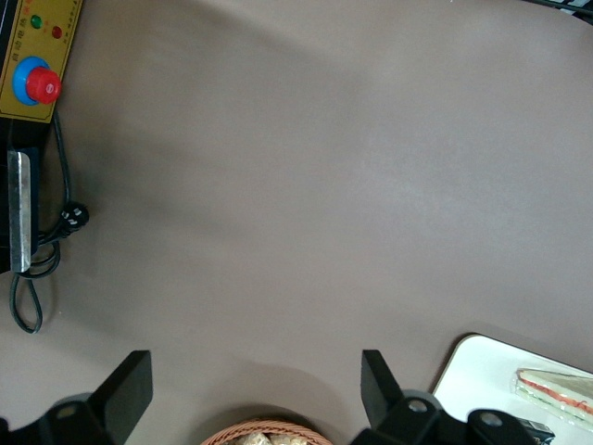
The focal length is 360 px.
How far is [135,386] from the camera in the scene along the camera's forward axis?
0.120 m

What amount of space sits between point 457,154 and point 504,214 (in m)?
0.111

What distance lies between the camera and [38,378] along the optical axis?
58.1cm

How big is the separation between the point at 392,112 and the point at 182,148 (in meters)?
0.294

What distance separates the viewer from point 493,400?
0.555 metres

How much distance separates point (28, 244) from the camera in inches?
17.99

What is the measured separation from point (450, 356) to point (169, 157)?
0.510 metres

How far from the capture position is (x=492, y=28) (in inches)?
18.41

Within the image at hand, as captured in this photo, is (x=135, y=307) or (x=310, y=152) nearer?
(x=310, y=152)

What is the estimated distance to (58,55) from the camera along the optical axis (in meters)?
0.461

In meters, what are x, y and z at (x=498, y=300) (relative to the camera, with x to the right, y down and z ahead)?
(0.294, 0.109, 0.528)

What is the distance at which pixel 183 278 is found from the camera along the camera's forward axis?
536mm

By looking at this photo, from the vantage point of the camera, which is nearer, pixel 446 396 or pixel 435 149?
pixel 435 149

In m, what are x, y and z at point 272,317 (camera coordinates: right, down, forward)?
(-0.040, 0.136, 0.543)

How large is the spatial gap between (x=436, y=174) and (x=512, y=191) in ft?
0.363

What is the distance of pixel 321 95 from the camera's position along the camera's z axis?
1.598 feet

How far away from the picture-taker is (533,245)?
515mm

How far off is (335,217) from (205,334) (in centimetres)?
26.8

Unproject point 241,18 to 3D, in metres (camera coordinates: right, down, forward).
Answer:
(-0.077, -0.277, 0.474)

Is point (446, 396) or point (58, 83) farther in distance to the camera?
point (446, 396)
